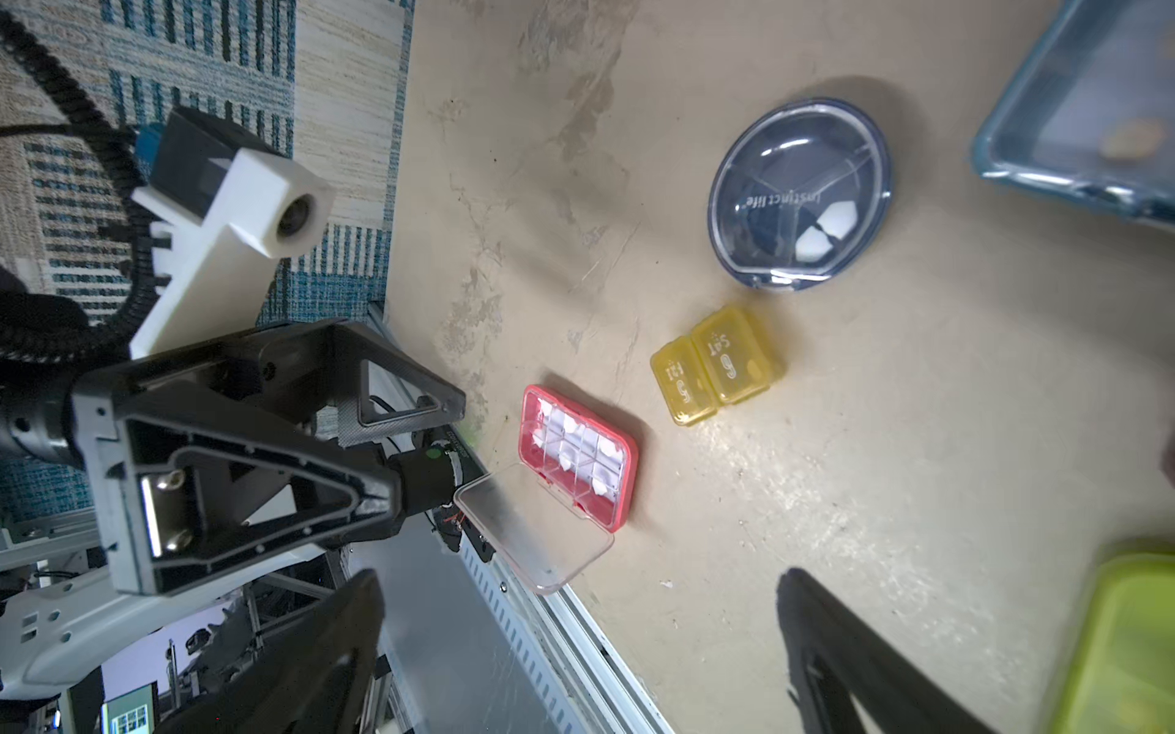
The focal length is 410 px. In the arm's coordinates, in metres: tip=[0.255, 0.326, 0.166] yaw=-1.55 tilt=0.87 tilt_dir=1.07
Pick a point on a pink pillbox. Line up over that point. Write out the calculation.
Pink pillbox: at (576, 454)
Where the gripper would land: (807, 460)
Error right in the picture ≈ -0.151 m
Error up in the picture ≈ -0.026 m
Picture right, in the arm's axes = (cos(yaw), sin(yaw)) = (cos(-1.55), sin(-1.55)) = (0.021, -1.000)
Picture up, in the arm's axes = (-sin(yaw), cos(yaw)) = (1.000, 0.021)
Move = error right × picture right + error up × picture up = -0.151 × (0.021, -1.000) + (-0.026) × (1.000, 0.021) = (-0.029, 0.150) m
Target = tip + move = (0.255, 0.326) + (-0.029, 0.150) = (0.226, 0.476) m
Length of the move = √((-0.029)² + 0.150²) = 0.153 m
Lined up already (within 0.02 m)? 0.153 ≥ 0.02, so no
